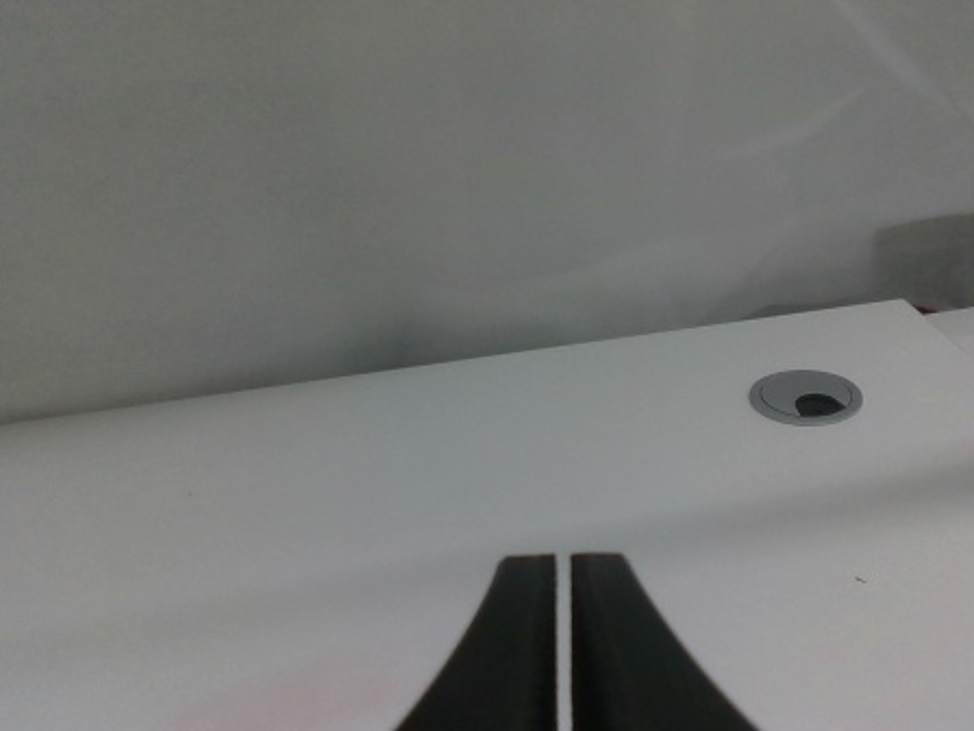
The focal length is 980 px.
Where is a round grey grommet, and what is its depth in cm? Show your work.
Position in the image: (798, 397)
Edge pixels: (751, 398), (862, 398)
Size in the image = 862 - 751 = 111 px
True size: about 5.7 cm
Distance from the camera = focal length * true size / size in the image = 980 * 5.7 / 111 = 50.3 cm
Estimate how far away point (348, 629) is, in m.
0.39
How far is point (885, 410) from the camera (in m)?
0.51
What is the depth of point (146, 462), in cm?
52.1
